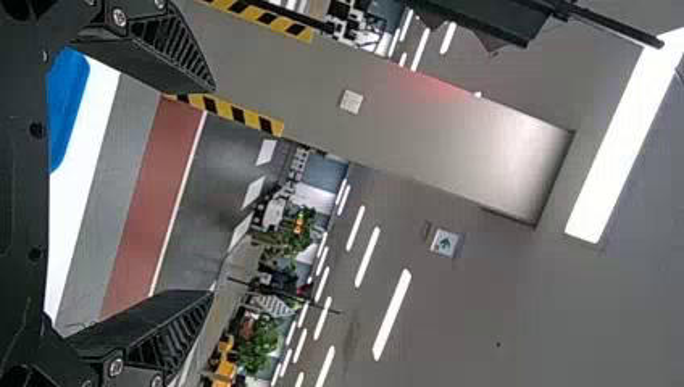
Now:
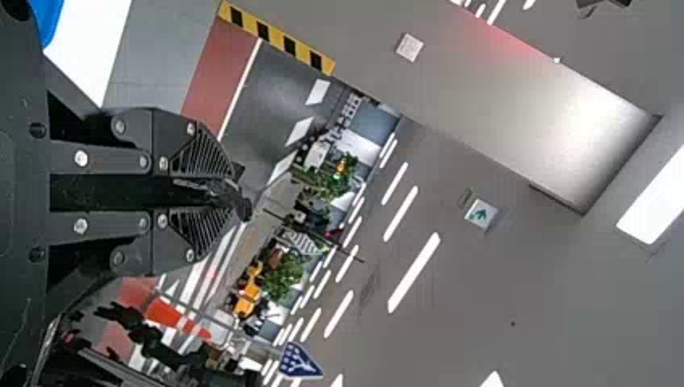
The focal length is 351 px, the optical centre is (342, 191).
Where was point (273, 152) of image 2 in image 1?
[230, 218]
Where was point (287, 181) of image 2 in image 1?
[248, 244]
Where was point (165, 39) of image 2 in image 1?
[112, 125]
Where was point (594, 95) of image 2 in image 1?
[517, 121]
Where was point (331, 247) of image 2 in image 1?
[303, 304]
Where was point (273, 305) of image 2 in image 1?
[251, 380]
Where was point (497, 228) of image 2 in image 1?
[462, 253]
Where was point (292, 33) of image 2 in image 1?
[240, 103]
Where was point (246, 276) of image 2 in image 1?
[217, 354]
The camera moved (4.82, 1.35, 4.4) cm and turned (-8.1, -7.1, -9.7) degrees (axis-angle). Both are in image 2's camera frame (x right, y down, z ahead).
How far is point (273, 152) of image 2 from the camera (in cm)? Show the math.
Same point in image 1: (230, 218)
Lens distortion: small
Without the rotation = (230, 218) rotated by (8.1, 7.1, 9.7) degrees = (277, 153)
Shift in x = 277 - 273 = 4 px, too small to triangulate
Depth by eye: about 525.1 cm
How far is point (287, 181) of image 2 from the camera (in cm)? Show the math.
Same point in image 1: (248, 244)
Lens distortion: small
Without the rotation = (248, 244) rotated by (8.1, 7.1, 9.7) degrees = (291, 181)
Shift in x = 291 - 287 = 4 px, too small to triangulate
Depth by eye: about 766.9 cm
